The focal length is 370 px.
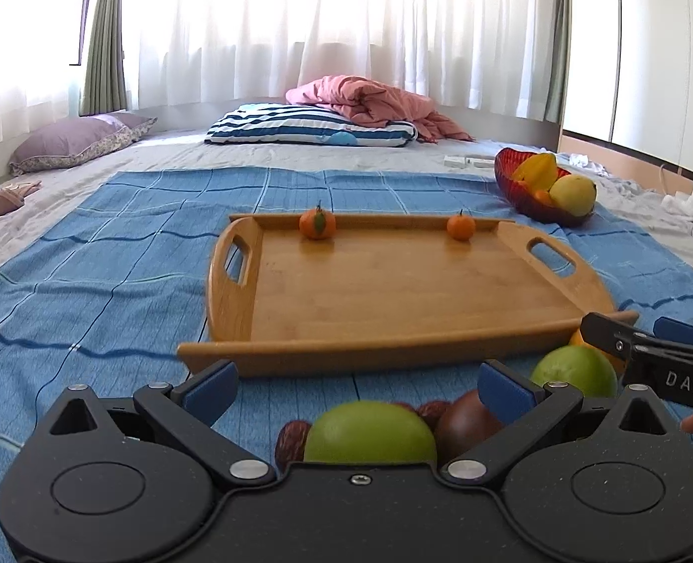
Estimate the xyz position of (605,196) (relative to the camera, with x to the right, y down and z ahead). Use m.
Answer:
(0.690, -0.224, 0.797)

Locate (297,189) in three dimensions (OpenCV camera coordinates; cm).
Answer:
(-8.2, -15.4, 60.8)

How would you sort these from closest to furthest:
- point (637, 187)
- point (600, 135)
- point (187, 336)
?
point (187, 336) → point (637, 187) → point (600, 135)

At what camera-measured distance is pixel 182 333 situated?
260mm

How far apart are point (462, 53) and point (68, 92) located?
6.089ft

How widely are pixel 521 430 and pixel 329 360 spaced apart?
0.16 meters

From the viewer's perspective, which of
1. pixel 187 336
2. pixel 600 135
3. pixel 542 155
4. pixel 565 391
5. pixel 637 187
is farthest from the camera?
pixel 600 135

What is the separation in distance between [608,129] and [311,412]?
1.69m

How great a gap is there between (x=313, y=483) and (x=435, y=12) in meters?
1.94

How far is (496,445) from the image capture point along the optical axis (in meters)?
0.07

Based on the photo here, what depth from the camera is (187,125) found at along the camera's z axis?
1544 mm

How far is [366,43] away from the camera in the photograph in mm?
1466

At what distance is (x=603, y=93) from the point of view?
119.2 cm

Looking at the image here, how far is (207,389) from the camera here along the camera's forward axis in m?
0.11

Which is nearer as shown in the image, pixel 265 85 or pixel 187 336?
pixel 187 336

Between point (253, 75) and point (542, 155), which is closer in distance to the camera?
point (542, 155)

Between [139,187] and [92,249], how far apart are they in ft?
0.77

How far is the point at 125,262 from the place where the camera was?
1.162 ft

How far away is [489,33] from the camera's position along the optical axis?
145.6 cm

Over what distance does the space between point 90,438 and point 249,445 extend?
13.0 cm

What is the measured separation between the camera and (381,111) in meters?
1.15

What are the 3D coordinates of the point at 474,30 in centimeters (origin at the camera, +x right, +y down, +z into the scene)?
(62.5, -124.1, 145.3)

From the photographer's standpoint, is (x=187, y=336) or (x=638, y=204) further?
(x=638, y=204)
